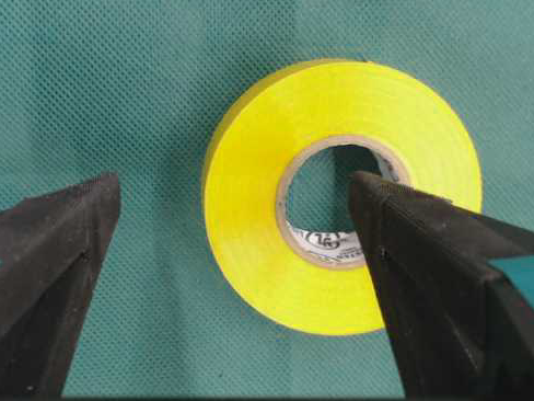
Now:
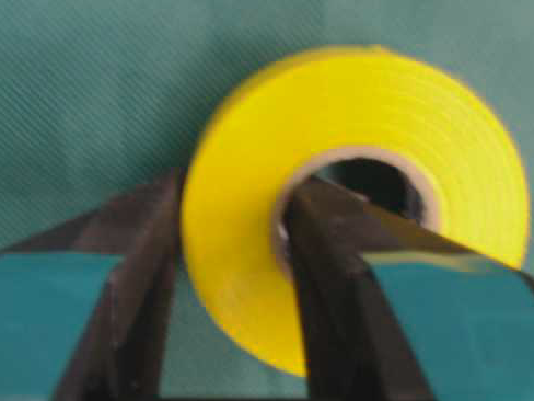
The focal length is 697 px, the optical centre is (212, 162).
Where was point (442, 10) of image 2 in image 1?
[392, 15]
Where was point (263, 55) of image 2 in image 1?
[246, 53]
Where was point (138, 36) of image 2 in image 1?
[143, 39]
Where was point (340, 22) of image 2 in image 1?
[309, 26]
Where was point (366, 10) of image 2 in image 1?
[330, 16]
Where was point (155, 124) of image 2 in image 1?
[158, 112]
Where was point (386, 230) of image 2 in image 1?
on the gripper
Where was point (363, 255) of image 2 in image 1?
on the gripper
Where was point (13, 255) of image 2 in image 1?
on the gripper
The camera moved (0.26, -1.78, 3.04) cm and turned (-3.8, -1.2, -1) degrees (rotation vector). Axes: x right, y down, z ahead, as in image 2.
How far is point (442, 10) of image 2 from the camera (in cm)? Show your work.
In image 1: (392, 15)
Lens distortion: small
Corrected for the turn = (392, 15) rotated by (3.8, 1.2, 1) degrees = (414, -32)
Shift in y = -32 − 10 = -42 px
Pixels from centre = -32 − 162 = -194 px
Depth = (focal length × move down − pixels from centre × move ahead) / shift = (697 × (-1.78) − (-194) × 3.04) / (-42) = (-1240.66 − (-589.76)) / (-42) = -650.9 / (-42) = 15.5 cm
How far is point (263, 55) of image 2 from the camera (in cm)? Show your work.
In image 1: (246, 53)
Lens distortion: small
Corrected for the turn = (246, 53) rotated by (3.8, 1.2, 1) degrees = (264, 6)
Shift in y = 6 − 55 = -49 px
Pixels from centre = 6 − 162 = -156 px
Depth = (focal length × move down − pixels from centre × move ahead) / shift = (697 × (-1.78) − (-156) × 3.04) / (-49) = (-1240.66 − (-474.24)) / (-49) = -766.42 / (-49) = 15.6 cm
